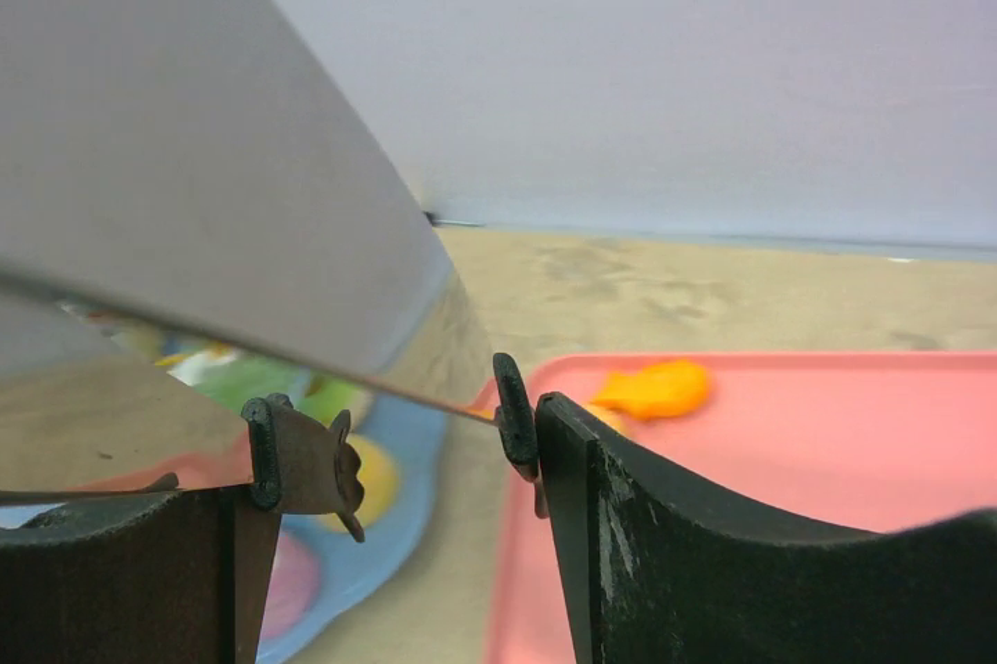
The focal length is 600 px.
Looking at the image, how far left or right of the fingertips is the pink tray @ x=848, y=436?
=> 21.6 cm to the right
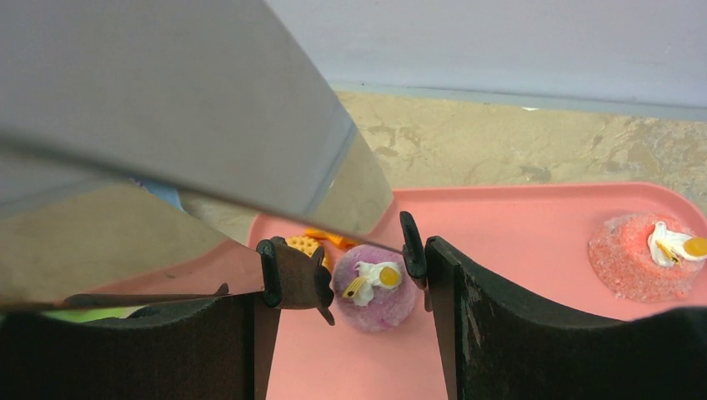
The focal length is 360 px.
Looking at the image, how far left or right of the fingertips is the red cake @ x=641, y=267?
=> 16.1 cm to the right
